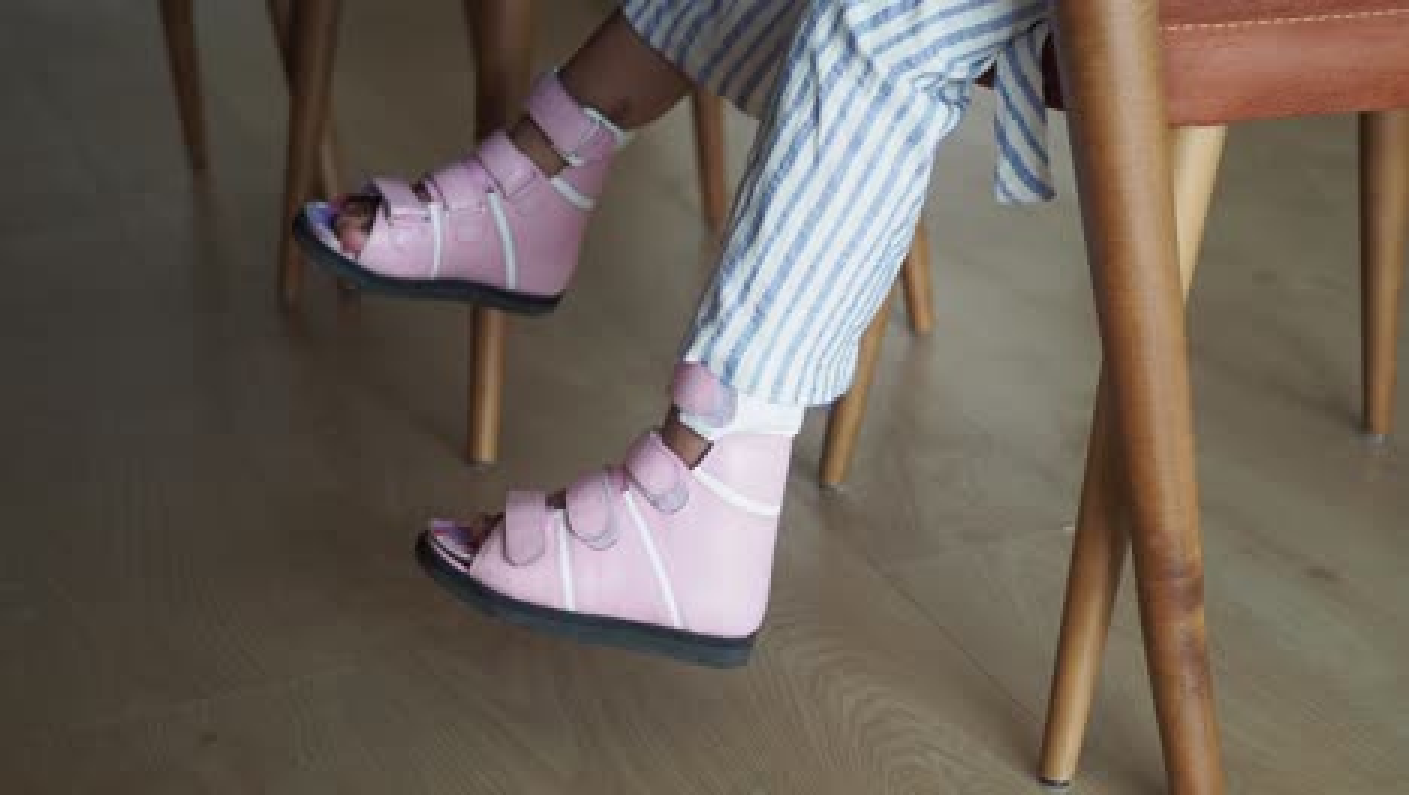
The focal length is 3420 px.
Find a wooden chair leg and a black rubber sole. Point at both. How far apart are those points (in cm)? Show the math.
Wooden chair leg: pixel (853, 405), depth ≈ 240.3 cm
Black rubber sole: pixel (585, 621), depth ≈ 202.1 cm
Offset across the image ≈ 21.6 cm
Depth offset = 240.3 − 202.1 = 38.2 cm
Straight-line distance = √(offset across the image² + depth offset²) = √(21.6² + 38.2²) = 43.9 cm
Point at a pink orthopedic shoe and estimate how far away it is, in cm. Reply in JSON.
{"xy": [636, 546], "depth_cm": 201.5}
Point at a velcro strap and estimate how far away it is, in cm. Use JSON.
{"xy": [564, 118], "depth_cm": 222.8}
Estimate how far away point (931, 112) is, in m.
1.928
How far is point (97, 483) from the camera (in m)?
2.412
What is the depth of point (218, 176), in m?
3.089
